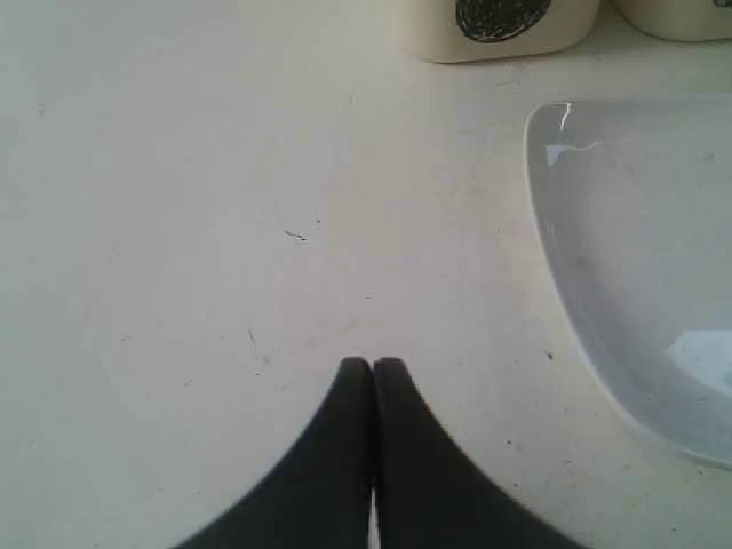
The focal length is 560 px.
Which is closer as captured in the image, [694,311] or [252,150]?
[694,311]

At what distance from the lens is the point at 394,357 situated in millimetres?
254

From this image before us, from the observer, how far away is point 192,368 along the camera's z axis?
258 millimetres

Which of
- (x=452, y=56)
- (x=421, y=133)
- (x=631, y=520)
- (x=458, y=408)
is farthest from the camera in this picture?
(x=452, y=56)

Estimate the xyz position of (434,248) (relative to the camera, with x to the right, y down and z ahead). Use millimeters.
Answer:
(37, 0, 299)

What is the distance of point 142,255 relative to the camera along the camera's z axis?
310mm

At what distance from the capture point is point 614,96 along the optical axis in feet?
1.236

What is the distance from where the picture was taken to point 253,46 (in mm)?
472

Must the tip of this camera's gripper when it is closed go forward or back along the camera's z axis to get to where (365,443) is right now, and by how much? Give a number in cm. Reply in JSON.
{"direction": "back", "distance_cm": 3.5}

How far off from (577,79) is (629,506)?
0.289 m

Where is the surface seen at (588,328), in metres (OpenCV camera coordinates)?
(0.101, 0.036, 0.254)

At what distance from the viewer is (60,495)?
0.731ft

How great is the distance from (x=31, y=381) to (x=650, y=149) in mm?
345

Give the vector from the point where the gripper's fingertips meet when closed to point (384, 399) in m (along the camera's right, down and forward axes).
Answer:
(0.002, -0.006, -0.023)

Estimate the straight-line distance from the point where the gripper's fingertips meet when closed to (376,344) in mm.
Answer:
141

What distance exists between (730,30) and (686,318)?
0.291m

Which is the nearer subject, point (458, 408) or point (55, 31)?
point (458, 408)

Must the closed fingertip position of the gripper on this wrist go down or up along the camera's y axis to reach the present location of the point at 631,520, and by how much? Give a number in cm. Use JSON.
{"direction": "down", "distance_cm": 6.5}

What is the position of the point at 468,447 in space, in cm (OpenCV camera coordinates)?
(4.1, 7.9, 22.4)

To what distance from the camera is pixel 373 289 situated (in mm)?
282

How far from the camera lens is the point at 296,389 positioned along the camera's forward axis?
24.7cm

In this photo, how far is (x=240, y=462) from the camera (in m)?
0.227

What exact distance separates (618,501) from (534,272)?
11.0 cm

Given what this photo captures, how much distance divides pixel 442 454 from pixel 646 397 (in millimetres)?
184

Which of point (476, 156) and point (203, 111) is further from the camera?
point (203, 111)

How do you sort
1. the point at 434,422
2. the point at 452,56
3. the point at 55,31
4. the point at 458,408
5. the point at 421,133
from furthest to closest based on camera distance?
the point at 55,31 > the point at 452,56 > the point at 421,133 > the point at 458,408 > the point at 434,422

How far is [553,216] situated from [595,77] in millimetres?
149
